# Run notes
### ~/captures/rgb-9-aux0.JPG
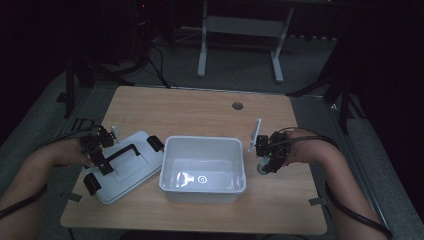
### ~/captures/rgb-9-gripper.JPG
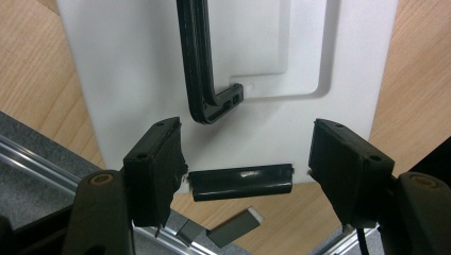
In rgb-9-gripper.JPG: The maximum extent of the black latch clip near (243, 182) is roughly 6.7 cm.
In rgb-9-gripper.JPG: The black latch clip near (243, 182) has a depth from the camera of 14.9 cm.
